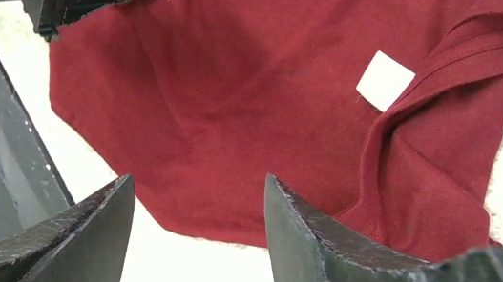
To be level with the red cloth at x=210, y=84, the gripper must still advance 16.4 cm.
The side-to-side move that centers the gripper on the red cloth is 0.4 cm right.
